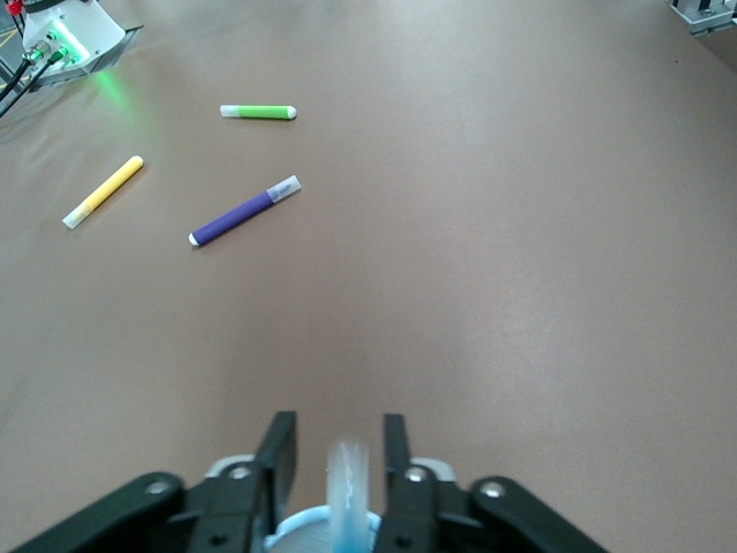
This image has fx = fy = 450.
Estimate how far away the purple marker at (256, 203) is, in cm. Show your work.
Physical span ~ 13.0 cm
Endpoints: (190, 242), (297, 181)
Span in pixels = sqrt((297 - 190)**2 + (242 - 181)**2) = 123 px
Depth = focal length * physical span / span in pixels = 450 * 13.0 / 123 = 47.6 cm
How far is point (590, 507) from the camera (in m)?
0.241
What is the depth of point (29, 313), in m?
0.492
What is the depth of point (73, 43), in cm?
90.3
